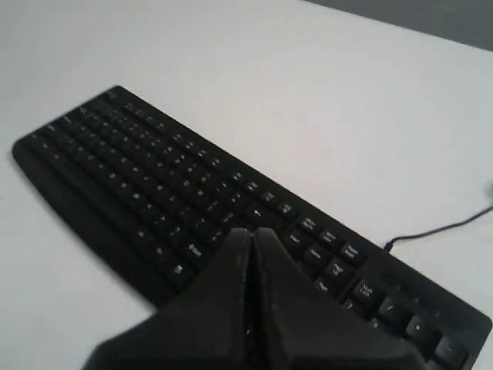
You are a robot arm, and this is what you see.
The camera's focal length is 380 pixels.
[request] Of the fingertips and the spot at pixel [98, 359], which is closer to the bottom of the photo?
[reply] the spot at pixel [98, 359]
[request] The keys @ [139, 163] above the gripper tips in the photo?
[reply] yes
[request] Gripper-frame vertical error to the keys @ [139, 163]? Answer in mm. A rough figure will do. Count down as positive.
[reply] 47
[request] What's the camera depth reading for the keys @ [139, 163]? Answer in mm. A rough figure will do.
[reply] 364
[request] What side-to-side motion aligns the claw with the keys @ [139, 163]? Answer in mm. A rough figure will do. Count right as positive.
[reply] -101
